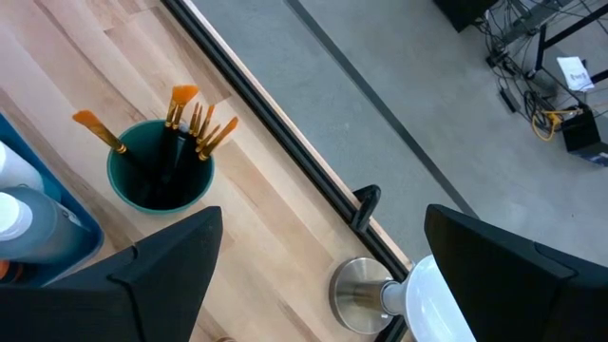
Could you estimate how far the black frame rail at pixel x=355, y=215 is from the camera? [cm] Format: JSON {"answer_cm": 45.9}
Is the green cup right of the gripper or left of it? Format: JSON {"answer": "left"}
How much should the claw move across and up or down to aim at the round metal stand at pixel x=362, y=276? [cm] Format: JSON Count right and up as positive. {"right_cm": 7.2, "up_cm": -23.7}
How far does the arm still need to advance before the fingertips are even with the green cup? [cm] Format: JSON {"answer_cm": 17.6}
